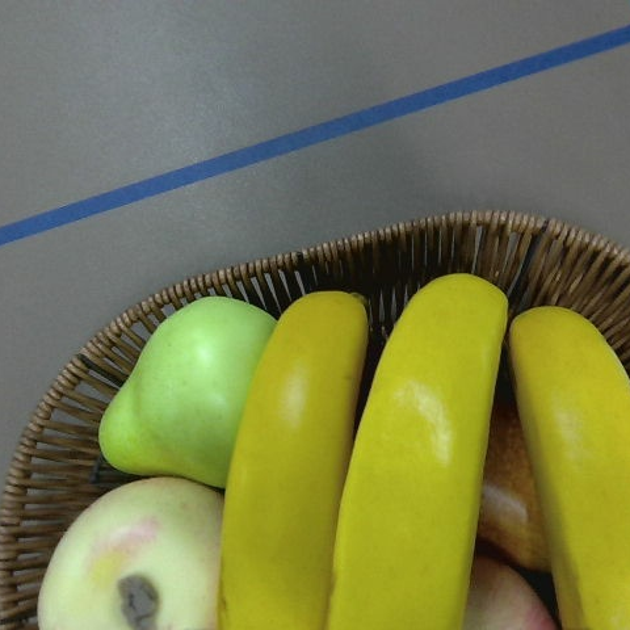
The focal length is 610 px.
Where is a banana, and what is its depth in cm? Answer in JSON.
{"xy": [292, 456], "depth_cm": 16.3}
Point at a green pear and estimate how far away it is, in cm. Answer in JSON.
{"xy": [171, 419], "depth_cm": 21.5}
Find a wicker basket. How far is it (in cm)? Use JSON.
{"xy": [545, 261], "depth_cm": 26.1}
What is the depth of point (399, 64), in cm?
32.0
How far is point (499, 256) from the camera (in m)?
0.265
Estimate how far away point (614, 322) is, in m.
0.257
